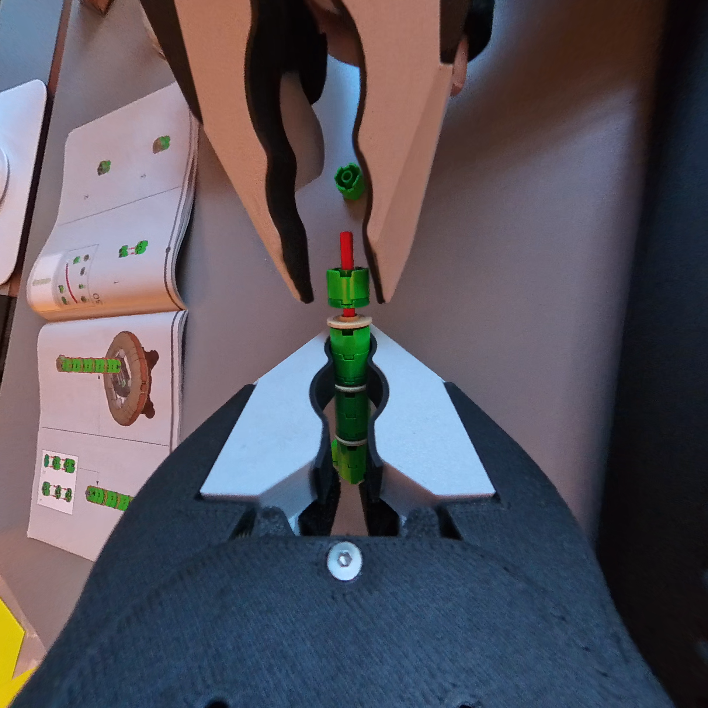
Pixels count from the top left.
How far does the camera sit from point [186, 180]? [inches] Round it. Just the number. 9
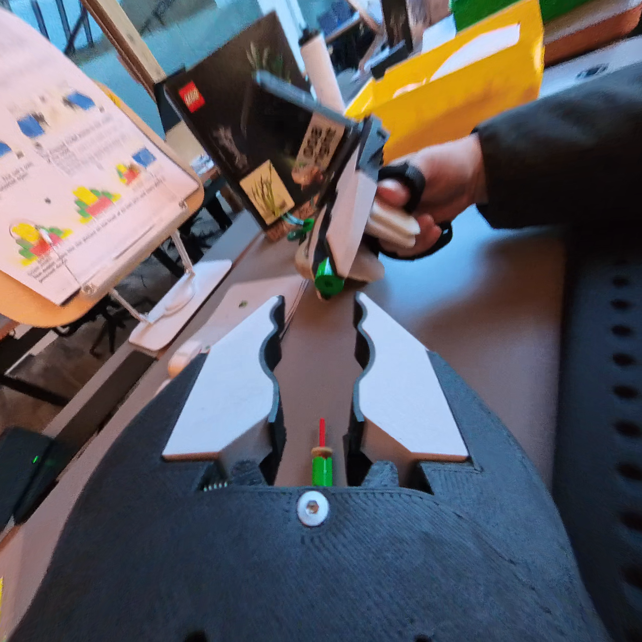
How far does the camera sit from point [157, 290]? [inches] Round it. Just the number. 110
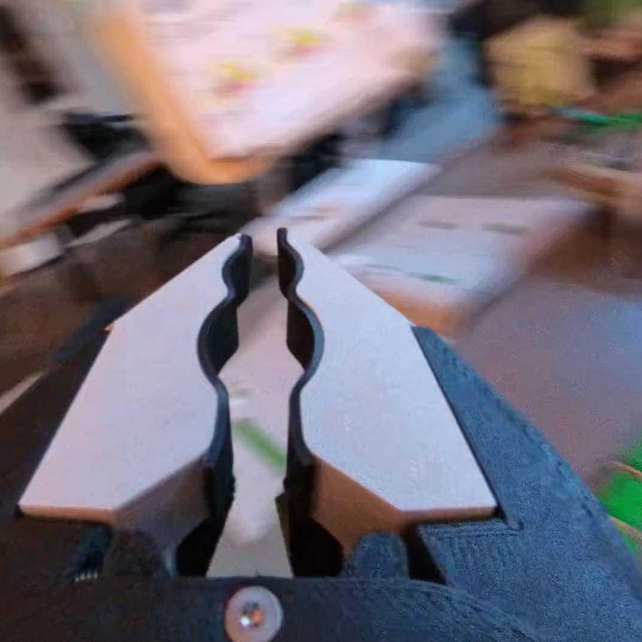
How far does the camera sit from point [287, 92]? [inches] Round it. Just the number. 20
